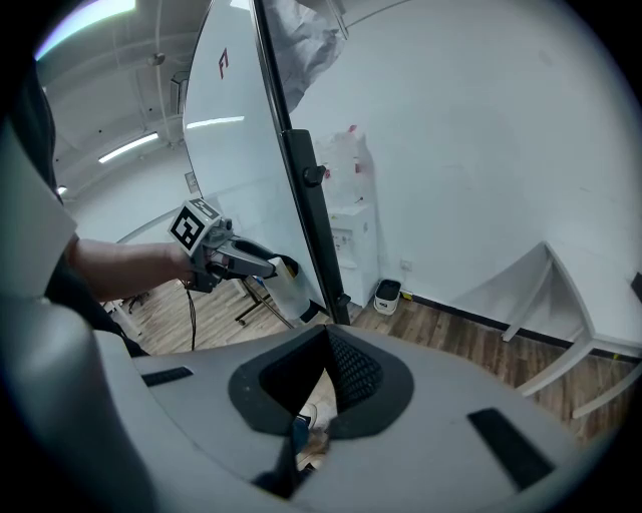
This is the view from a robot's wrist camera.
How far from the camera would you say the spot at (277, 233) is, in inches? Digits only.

12

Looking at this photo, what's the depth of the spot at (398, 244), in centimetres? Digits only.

104

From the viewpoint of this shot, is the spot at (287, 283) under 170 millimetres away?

No

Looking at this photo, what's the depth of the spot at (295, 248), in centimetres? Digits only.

28

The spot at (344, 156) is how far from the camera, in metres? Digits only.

0.83

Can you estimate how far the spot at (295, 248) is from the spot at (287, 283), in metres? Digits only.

0.07

